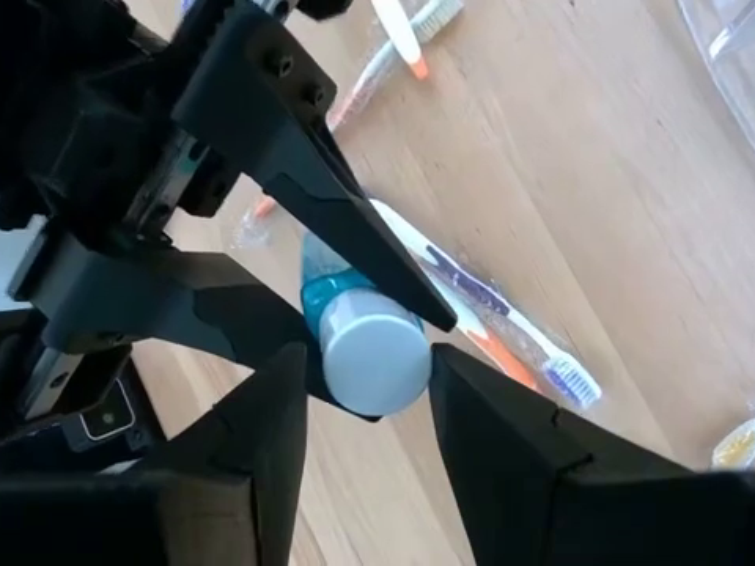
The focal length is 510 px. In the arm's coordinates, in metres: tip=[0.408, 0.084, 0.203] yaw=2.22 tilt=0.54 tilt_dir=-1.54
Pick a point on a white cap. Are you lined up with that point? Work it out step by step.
White cap: at (373, 365)
Going straight down, the gripper lands at: (376, 366)
Gap right in the picture ~ 0.001 m
Gap up in the picture ~ 0.001 m
Picture right, in the arm's axes = (cos(yaw), sin(yaw)) = (cos(2.22), sin(2.22)) = (-0.605, 0.797)
Picture up, in the arm's axes = (-sin(yaw), cos(yaw)) = (-0.797, -0.605)
Move = gap right * picture right + gap up * picture up = 0.001 * (-0.605, 0.797) + 0.001 * (-0.797, -0.605) = (-0.001, 0.000) m
Target = tip + move = (0.408, 0.084) + (-0.001, 0.000) = (0.407, 0.084) m
Distance to move = sqrt((-0.001)**2 + 0.000**2) = 0.001 m
Lined up (within 0.02 m)? 0.001 < 0.02, so yes
